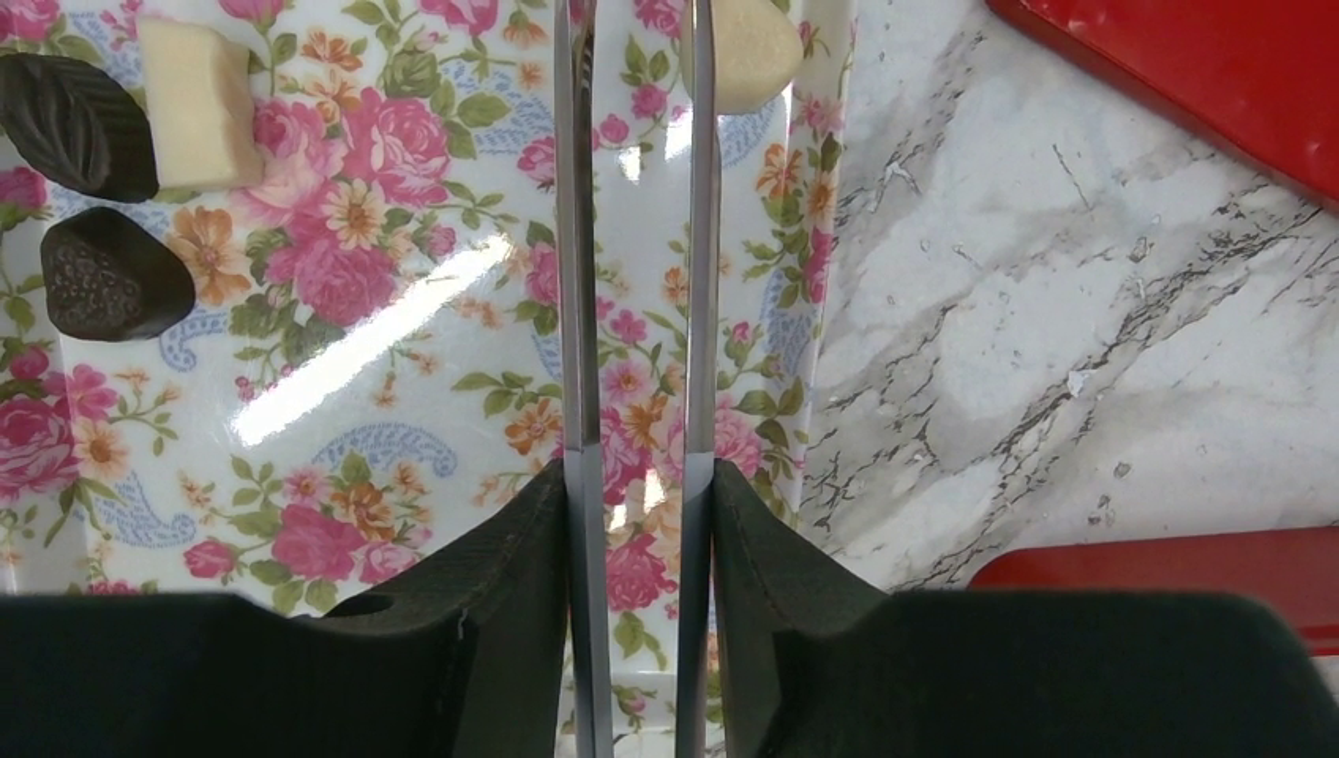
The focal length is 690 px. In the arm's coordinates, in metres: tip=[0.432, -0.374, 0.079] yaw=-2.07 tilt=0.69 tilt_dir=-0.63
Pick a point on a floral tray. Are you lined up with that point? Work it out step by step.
Floral tray: pixel (262, 454)
Where the gripper would land if it went straight down: (630, 418)
Gap right in the image ≈ -0.104 m
Gap up in the image ≈ -0.009 m
Image right, in the arm's axes = (cos(yaw), sin(yaw)) = (cos(-2.07), sin(-2.07)) = (-0.479, -0.878)
Image up, in the arm's axes = (-sin(yaw), cos(yaw)) = (0.878, -0.479)
Move = gap right × image right + gap up × image up = -0.104 × (-0.479, -0.878) + (-0.009) × (0.878, -0.479) = (0.042, 0.096) m
New position = tip + move = (0.432, -0.374) + (0.042, 0.096) = (0.474, -0.278) m
Length of the move = √(0.042² + 0.096²) = 0.105 m
Lined up (within 0.02 m)? 0.105 ≥ 0.02, so no
